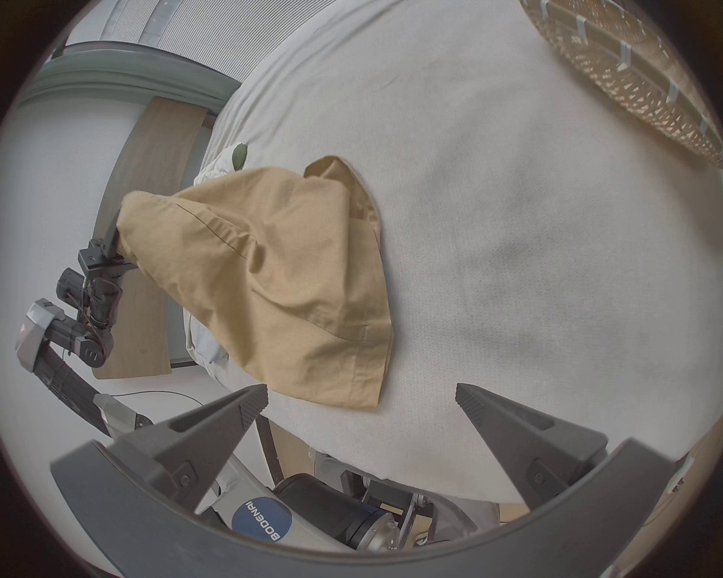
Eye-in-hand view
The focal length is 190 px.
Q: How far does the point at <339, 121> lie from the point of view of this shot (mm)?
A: 201 mm
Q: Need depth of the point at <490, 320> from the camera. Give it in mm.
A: 117 mm
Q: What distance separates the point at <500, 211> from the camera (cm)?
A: 11.2 cm
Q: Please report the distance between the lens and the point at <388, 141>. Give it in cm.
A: 16.4 cm
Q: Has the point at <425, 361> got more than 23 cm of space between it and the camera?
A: no
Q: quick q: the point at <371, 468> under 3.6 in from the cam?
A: no
